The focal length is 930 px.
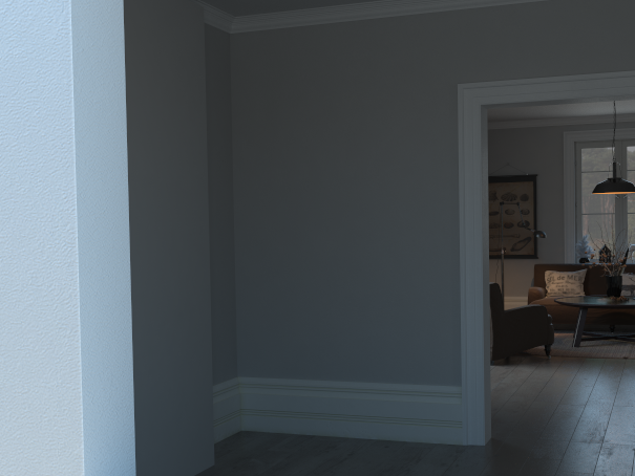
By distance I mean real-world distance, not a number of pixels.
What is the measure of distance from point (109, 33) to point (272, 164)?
4095 millimetres

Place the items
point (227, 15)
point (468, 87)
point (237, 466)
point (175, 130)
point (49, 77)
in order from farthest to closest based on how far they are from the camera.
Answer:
point (227, 15) > point (468, 87) > point (237, 466) > point (175, 130) > point (49, 77)

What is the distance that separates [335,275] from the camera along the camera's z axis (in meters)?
5.99

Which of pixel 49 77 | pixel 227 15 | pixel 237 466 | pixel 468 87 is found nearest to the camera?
pixel 49 77

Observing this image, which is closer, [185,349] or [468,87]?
[185,349]

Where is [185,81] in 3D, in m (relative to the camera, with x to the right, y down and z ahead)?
(-0.72, -0.85, 5.05)

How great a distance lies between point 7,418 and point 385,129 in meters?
4.17

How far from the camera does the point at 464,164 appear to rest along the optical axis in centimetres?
566

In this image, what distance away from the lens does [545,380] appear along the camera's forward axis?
26.3 feet

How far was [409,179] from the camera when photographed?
5.81 meters

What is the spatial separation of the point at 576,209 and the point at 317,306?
7.38 m

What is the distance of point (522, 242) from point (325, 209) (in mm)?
7198

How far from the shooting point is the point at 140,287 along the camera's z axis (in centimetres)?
457

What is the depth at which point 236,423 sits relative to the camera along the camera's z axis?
6.13 meters

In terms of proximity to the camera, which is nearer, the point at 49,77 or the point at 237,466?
the point at 49,77

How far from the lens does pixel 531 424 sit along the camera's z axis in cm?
625

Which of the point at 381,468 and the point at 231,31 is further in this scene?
the point at 231,31

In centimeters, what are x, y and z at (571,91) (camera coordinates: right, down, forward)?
(147, -85, 545)

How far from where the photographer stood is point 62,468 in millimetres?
1937

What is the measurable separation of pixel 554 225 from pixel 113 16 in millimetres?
11105

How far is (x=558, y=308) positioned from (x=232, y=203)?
20.4ft

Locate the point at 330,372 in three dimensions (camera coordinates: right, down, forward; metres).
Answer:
(0.08, 0.87, 6.01)

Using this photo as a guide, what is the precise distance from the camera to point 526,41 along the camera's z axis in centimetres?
555
